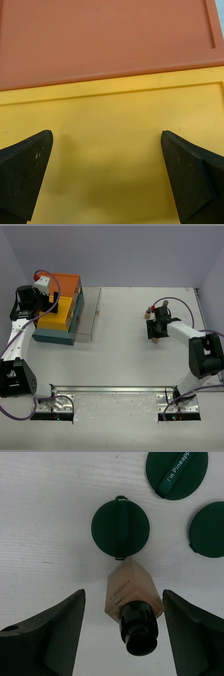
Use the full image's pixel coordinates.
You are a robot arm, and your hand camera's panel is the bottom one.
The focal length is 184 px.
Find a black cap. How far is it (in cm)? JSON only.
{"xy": [138, 627], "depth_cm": 10.1}
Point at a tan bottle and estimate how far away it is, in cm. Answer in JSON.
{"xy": [127, 585], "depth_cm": 13.2}
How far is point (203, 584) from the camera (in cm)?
19.5
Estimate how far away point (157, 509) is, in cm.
16.6
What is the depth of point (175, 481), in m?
0.149
